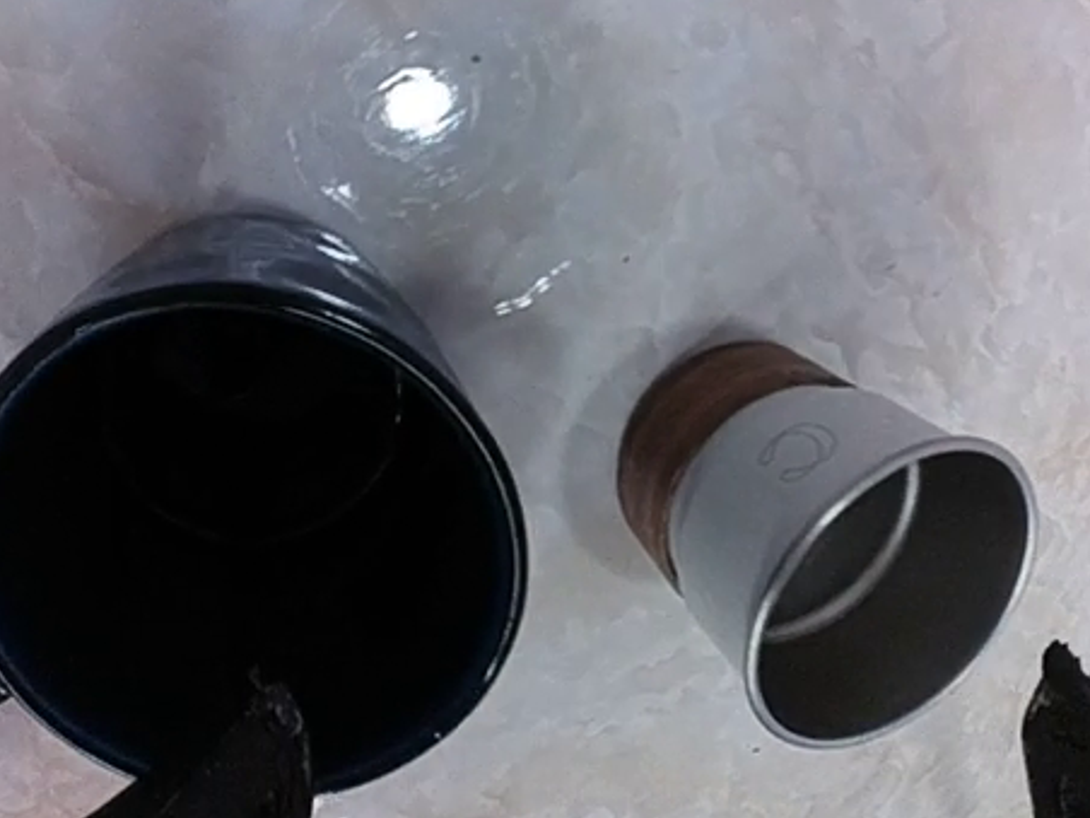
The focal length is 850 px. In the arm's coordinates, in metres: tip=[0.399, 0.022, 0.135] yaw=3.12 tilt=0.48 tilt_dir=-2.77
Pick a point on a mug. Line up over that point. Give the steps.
Mug: at (235, 481)
Spot straight below the gripper: (437, 394)
Gap right in the image: about -0.052 m
Gap up in the image: about -0.010 m
Image right, in the arm's axes = (cos(yaw), sin(yaw)) = (cos(3.12), sin(3.12)) = (-1.000, 0.022)
Image up, in the arm's axes = (-sin(yaw), cos(yaw)) = (-0.022, -1.000)
Move = gap right * image right + gap up * image up = -0.052 * (-1.000, 0.022) + (-0.010) * (-0.022, -1.000) = (0.052, 0.009) m
Goal = tip + move = (0.399, 0.022) + (0.052, 0.009) = (0.451, 0.031) m
Distance to move = sqrt(0.052^2 + 0.009^2) = 0.053 m
Already lined up (within 0.02 m)? 0.053 >= 0.02, so no
